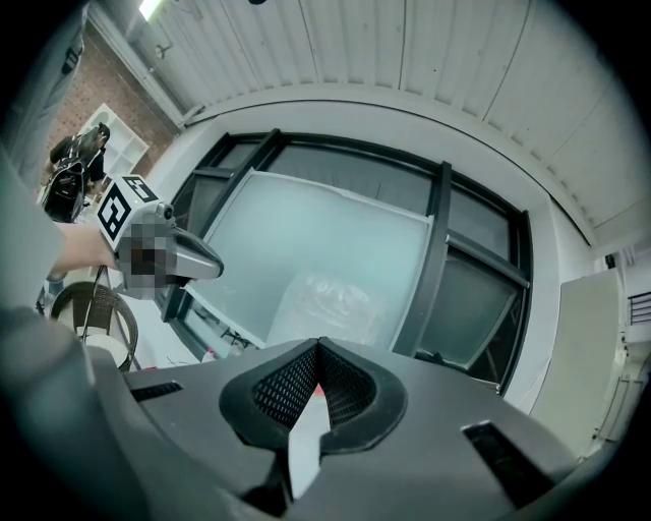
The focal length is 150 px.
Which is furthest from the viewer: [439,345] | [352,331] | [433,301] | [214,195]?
[214,195]

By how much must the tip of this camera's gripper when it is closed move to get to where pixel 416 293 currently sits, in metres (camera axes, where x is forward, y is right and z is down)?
(0.656, 0.511, 0.125)

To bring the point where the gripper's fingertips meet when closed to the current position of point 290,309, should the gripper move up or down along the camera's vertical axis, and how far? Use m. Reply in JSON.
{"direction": "down", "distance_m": 0.058}

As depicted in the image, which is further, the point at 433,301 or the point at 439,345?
the point at 439,345

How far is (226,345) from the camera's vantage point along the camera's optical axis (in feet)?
3.465

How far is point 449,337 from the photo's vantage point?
818 millimetres

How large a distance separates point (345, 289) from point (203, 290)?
49.52 inches

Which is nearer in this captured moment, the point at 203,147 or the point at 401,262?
the point at 401,262

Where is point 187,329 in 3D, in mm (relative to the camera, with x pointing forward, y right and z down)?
(1026, -1211, 603)

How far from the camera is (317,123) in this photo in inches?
44.27

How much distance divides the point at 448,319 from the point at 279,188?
155.7 cm

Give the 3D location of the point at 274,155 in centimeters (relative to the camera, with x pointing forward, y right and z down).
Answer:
(139.1, -53.1, -111.5)

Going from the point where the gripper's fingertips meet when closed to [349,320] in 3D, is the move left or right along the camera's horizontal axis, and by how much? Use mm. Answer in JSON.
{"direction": "right", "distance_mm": 56}

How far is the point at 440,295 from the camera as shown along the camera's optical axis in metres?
0.822

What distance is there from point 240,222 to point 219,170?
76.4cm

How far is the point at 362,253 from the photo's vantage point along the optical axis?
0.927m

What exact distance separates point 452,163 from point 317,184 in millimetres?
1104

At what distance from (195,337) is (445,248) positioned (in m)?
1.957

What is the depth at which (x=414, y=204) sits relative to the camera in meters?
1.072

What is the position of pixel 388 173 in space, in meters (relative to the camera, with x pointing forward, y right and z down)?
(1.158, 0.541, -0.749)

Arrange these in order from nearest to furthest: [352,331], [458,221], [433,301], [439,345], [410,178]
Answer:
1. [352,331]
2. [433,301]
3. [439,345]
4. [458,221]
5. [410,178]

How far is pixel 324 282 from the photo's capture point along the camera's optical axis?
0.323 meters

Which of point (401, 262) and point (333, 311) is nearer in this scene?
point (333, 311)

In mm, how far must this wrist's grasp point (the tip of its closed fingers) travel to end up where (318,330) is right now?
206

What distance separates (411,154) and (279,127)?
133.1cm

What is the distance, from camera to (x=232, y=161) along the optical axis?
1.537 m

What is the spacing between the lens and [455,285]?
0.802 metres
